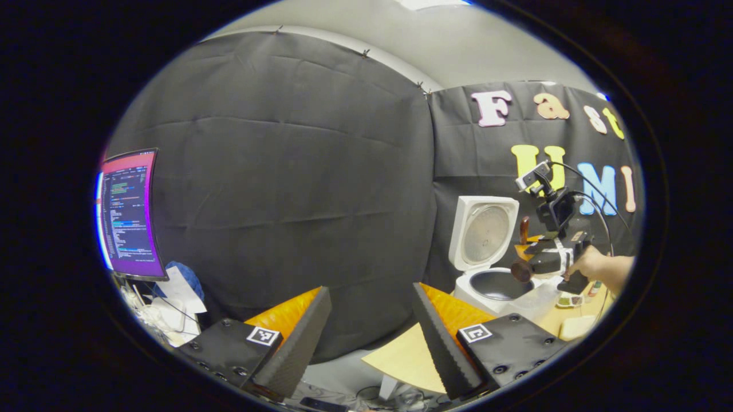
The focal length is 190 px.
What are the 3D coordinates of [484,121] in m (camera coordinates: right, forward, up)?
(0.783, 0.906, 0.663)

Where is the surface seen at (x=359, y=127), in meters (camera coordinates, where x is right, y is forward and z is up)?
(-0.039, 0.828, 0.454)

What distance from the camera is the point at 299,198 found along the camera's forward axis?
0.66m

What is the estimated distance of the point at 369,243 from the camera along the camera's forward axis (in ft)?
2.94

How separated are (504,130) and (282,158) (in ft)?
4.06

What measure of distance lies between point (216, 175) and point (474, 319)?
71.1 cm

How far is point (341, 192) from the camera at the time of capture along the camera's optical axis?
78.5 centimetres

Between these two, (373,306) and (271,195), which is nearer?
(271,195)

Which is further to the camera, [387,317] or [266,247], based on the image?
[387,317]

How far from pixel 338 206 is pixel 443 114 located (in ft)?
3.71

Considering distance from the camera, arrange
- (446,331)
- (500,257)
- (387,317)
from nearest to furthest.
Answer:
(446,331) → (500,257) → (387,317)

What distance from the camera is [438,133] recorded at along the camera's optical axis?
46.48 inches

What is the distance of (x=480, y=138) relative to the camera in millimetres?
945

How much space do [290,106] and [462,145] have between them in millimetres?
1055

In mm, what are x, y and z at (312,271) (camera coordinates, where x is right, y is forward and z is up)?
(-232, 708, -304)

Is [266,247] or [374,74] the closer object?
[266,247]

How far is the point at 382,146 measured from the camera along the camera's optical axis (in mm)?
935

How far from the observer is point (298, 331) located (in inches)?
2.98

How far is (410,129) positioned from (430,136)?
8.69 inches

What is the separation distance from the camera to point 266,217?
585mm

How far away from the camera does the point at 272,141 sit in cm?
56.9

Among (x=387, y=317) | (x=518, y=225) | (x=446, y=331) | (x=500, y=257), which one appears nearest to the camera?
(x=446, y=331)

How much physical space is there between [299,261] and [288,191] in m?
0.31
